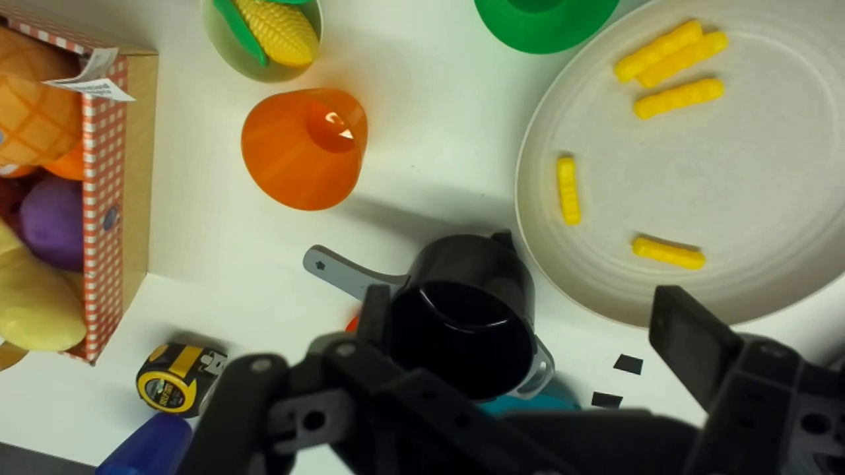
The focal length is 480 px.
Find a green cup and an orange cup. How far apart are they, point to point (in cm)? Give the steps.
Green cup: at (541, 27), depth ~ 30.0 cm
Orange cup: at (304, 136), depth ~ 34.0 cm
Difference across the image ~ 16.8 cm
Depth difference = 34.0 - 30.0 = 4.0 cm
Total distance = sqrt(difference across the image**2 + depth difference**2) = sqrt(16.8**2 + 4.0**2) = 17.3 cm
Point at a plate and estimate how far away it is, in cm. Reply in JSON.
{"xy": [714, 177], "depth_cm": 34.5}
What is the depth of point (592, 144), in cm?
34.5
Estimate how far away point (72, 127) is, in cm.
29.6
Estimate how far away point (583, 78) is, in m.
0.32
